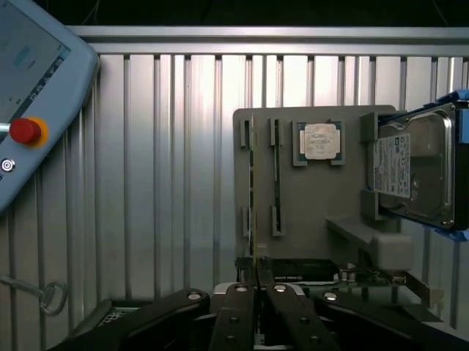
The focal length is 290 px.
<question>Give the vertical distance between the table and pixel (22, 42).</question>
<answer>Around 3.0 centimetres.</answer>
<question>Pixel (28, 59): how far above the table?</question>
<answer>Around 3.1 centimetres.</answer>
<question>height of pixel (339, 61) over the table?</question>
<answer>Around 0.0 centimetres.</answer>
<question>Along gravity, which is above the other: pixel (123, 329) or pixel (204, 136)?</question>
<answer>Pixel (123, 329).</answer>
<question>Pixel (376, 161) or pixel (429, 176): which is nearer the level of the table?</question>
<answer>Pixel (376, 161).</answer>
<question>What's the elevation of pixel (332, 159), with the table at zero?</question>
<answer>Around 1.8 centimetres.</answer>
